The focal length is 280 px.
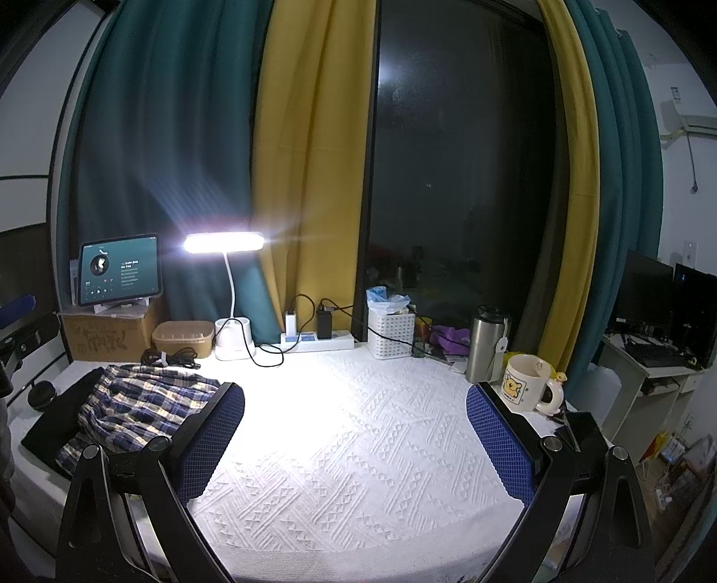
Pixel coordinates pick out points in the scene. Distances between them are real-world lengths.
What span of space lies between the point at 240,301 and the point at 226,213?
218 mm

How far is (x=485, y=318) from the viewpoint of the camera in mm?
493

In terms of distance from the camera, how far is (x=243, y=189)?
0.50m

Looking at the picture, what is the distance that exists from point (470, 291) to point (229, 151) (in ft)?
2.38

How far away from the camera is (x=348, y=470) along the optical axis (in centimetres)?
35.0

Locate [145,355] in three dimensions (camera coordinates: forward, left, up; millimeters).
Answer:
(509, 501, -112)

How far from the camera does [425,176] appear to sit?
638 mm

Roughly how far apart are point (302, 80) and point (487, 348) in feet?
2.24

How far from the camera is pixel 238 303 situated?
64.3cm

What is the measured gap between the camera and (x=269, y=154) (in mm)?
484

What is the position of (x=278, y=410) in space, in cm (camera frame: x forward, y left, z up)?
(46.5, 14.3, -18.4)

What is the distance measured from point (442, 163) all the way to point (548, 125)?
44.4 centimetres

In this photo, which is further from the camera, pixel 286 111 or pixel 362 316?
pixel 362 316

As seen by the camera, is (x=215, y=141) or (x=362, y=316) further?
(x=362, y=316)

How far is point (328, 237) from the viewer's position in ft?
2.03

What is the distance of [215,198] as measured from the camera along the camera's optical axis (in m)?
0.52
